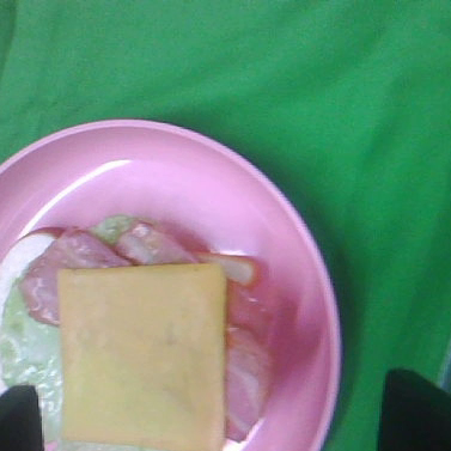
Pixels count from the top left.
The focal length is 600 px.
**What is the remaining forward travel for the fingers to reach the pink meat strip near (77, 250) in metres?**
around 0.162 m

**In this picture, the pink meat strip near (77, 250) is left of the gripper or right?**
left

